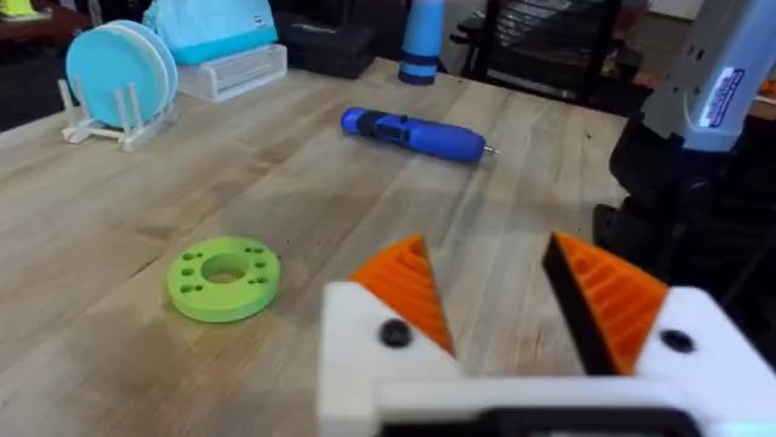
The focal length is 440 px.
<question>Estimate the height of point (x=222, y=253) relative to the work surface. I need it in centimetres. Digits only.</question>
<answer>2.0</answer>
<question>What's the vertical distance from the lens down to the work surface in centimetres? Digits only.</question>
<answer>28.7</answer>
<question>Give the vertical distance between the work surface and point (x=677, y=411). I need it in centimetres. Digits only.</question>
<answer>22.6</answer>
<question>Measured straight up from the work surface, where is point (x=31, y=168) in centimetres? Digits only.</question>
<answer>0.0</answer>
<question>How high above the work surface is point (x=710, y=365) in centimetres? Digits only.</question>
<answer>22.6</answer>
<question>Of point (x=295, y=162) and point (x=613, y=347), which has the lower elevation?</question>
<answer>point (x=295, y=162)</answer>
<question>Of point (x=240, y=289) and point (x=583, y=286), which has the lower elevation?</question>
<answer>point (x=240, y=289)</answer>
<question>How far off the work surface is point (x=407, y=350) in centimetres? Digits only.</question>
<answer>21.8</answer>
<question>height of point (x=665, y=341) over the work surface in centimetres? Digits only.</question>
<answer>22.4</answer>
